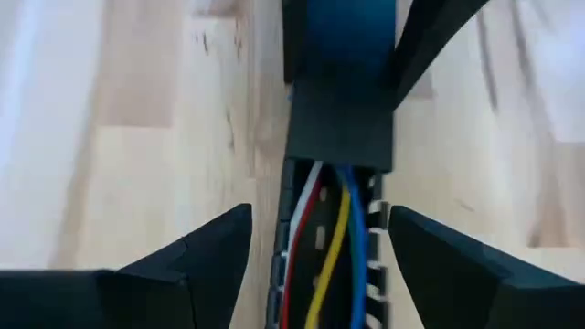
How far is the spot at (462, 164) from where the picture was taken?
Answer: ~19.1 cm
depth of the spot at (249, 265)
Answer: ~15.7 cm
Tell which is farther away: the spot at (335, 122) or the spot at (215, 71).
Answer: the spot at (215, 71)
dist the spot at (249, 265) to the spot at (524, 114)?
Answer: ~21.4 cm
